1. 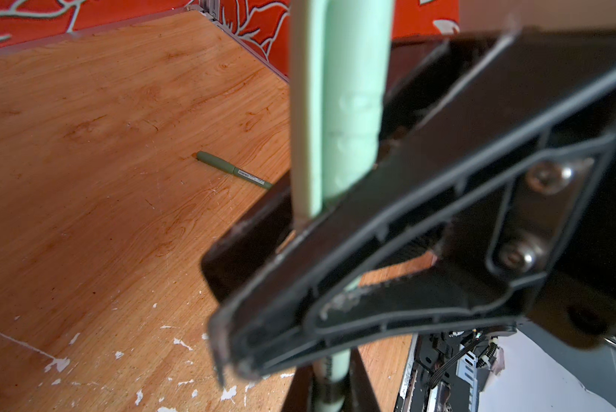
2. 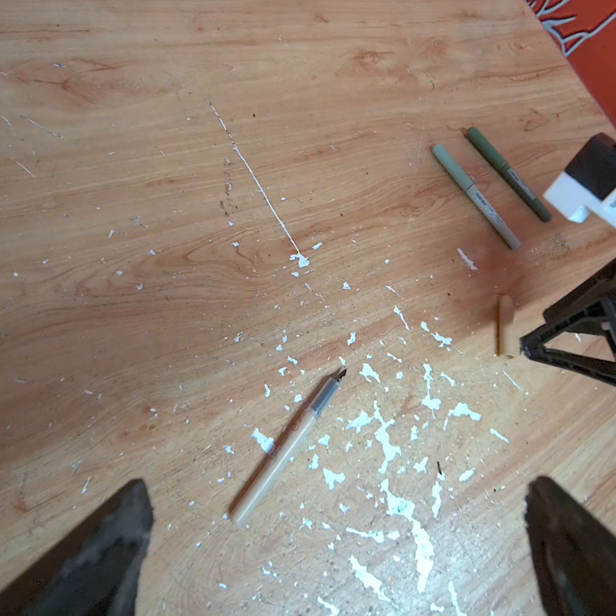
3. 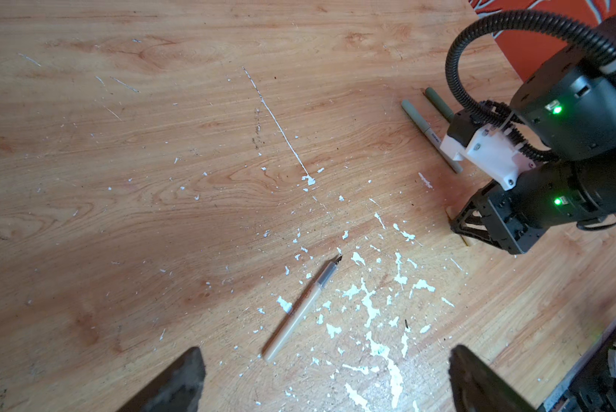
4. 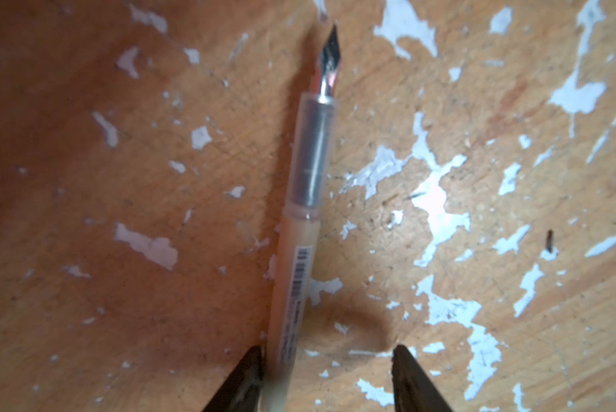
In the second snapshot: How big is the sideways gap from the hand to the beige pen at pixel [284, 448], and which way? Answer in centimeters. 3.5 cm left
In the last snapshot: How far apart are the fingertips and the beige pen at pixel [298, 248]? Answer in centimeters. 4.5 cm
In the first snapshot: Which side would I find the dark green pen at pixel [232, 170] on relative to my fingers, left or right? Left
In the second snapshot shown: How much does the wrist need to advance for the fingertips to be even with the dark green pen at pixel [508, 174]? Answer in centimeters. 39.2 cm
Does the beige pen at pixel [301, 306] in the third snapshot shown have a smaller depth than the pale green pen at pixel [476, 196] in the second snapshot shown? Yep
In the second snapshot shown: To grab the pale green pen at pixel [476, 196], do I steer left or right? Right
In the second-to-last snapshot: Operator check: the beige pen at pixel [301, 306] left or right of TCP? Left
